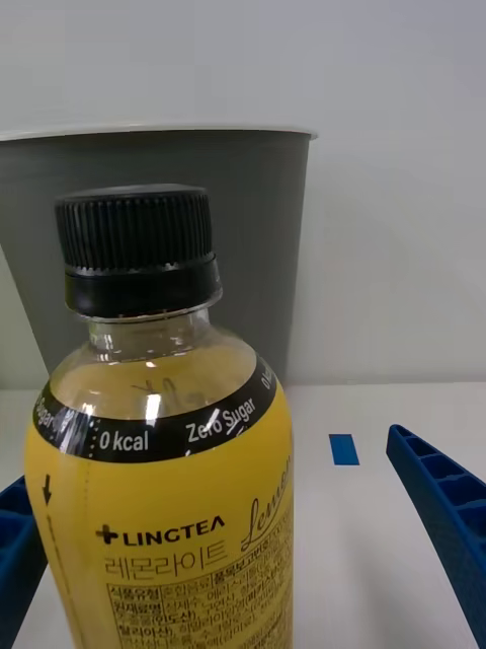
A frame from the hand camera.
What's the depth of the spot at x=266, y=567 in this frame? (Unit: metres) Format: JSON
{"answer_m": 0.085}
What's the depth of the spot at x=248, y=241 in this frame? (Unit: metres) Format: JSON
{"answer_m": 0.207}
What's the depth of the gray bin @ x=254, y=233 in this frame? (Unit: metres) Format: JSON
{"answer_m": 0.208}
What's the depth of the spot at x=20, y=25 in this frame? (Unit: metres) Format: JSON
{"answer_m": 0.298}
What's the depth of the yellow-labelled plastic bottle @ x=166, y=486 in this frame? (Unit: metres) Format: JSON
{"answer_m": 0.067}
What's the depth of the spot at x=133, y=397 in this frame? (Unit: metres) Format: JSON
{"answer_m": 0.074}
